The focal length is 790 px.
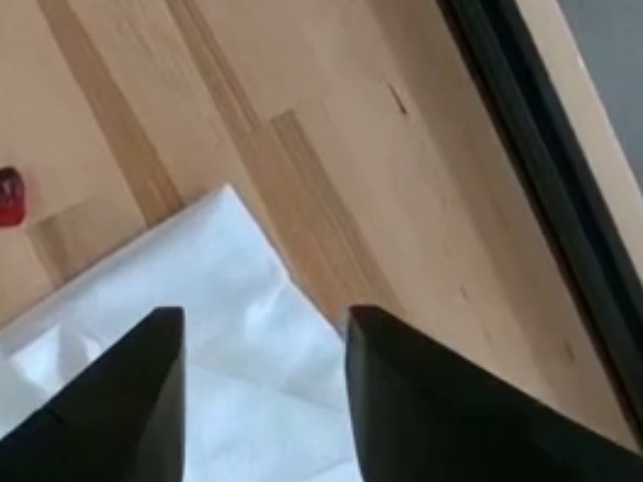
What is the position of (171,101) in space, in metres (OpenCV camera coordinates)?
(-0.058, -0.054, 0.299)

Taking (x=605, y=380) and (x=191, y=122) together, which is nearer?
(x=191, y=122)

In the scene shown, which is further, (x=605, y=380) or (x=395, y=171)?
(x=605, y=380)

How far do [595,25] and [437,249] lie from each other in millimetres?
1026

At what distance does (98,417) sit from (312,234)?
0.813 ft

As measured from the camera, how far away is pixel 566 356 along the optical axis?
34.6 cm

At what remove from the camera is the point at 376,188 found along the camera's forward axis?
0.320 metres

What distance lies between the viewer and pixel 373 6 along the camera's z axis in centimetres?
31.2

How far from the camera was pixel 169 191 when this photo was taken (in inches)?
11.91

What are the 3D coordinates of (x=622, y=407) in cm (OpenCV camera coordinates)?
(12.3, 6.9, 35.3)

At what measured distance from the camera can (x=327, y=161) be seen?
1.033ft

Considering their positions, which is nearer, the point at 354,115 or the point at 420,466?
the point at 420,466

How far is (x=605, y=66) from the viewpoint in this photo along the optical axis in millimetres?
1245

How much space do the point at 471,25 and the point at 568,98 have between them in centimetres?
4.7

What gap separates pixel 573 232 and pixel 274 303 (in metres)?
0.120

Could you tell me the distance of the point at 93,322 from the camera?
11.06 inches

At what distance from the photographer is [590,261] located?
32.7 cm
